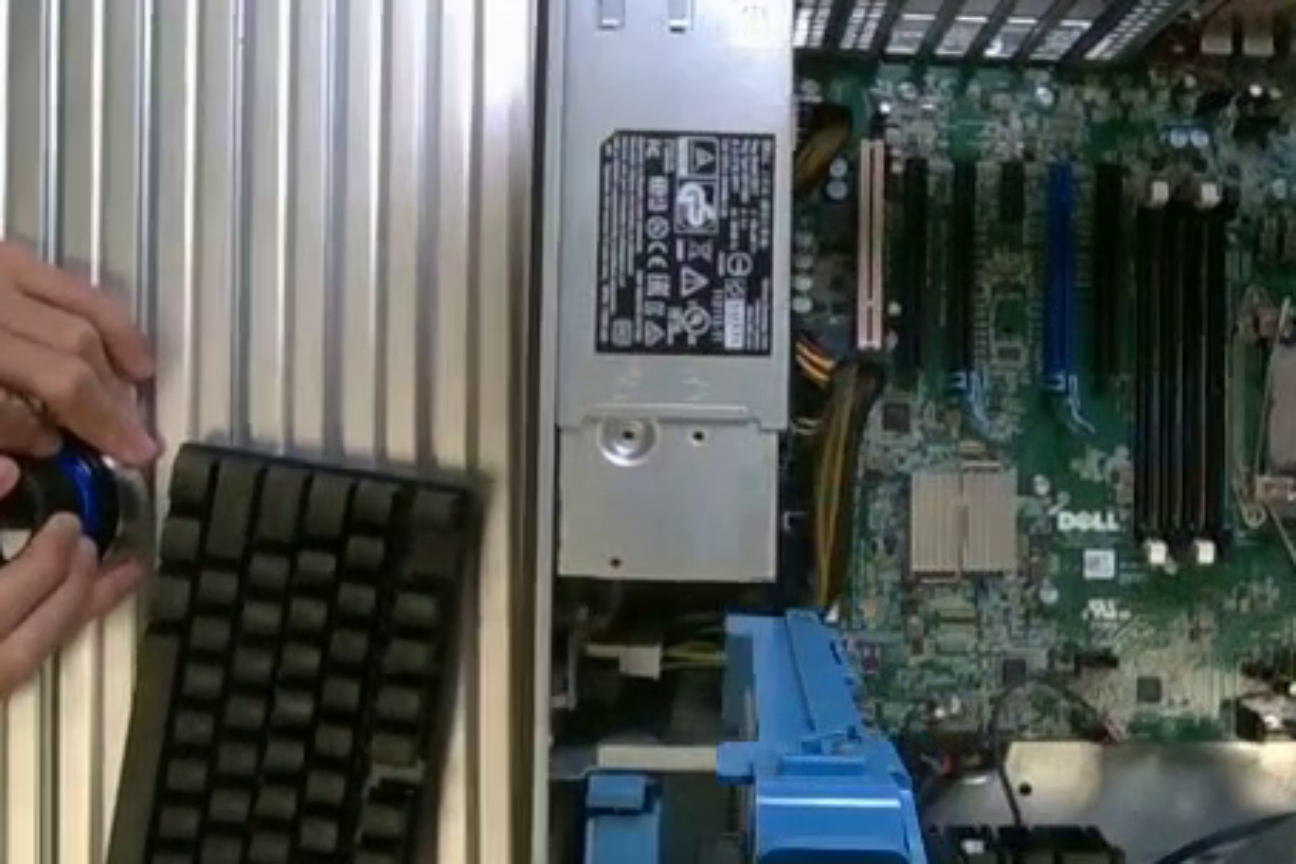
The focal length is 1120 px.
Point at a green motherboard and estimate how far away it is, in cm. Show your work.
Location: (1166, 396)
Opposite edges: (1159, 69), (1159, 737)
Size in pixels = 737 - 69 = 668 px
True size ≈ 28.6 cm
Distance from the camera = focal length · true size / size in pixels = 1120 · 28.6 / 668 = 48.0 cm
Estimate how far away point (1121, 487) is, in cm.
47.5
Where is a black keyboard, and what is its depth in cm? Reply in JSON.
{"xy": [271, 768], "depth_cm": 45.2}
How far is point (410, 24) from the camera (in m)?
0.485
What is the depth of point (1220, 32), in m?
0.463
